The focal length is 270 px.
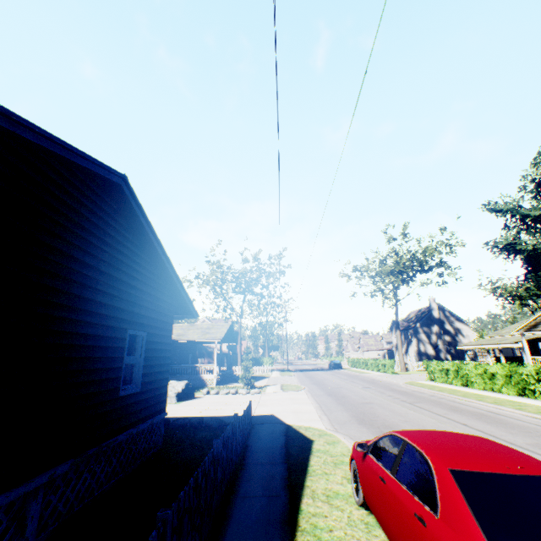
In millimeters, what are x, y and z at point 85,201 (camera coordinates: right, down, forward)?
(-3825, -1427, 5602)

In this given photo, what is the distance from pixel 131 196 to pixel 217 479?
6.24 m

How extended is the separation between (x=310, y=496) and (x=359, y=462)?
138cm

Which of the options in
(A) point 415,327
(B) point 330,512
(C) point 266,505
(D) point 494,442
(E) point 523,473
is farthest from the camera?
(A) point 415,327

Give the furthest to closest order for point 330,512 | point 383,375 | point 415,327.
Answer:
point 415,327 > point 383,375 > point 330,512

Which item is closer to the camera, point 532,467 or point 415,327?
point 532,467

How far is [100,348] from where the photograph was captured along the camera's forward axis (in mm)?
5914

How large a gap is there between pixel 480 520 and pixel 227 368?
34.1m

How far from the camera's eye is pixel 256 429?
10430 millimetres

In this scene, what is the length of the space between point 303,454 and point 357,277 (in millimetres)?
41927

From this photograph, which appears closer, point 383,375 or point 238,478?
point 238,478

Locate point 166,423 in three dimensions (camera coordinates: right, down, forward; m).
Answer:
(-4.36, 6.37, 11.30)

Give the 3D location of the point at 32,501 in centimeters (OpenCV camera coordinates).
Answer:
(-370, 360, 421)

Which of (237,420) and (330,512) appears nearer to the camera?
(330,512)

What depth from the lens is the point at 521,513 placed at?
2.47 meters

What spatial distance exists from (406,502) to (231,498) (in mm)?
3748

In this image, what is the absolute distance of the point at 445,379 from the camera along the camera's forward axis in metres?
23.6

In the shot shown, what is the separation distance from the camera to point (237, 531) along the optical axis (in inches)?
175

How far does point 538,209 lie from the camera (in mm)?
49688

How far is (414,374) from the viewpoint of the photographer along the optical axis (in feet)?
113

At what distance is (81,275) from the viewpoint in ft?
17.8

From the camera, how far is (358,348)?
77875 millimetres

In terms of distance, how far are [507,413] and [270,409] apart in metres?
11.2
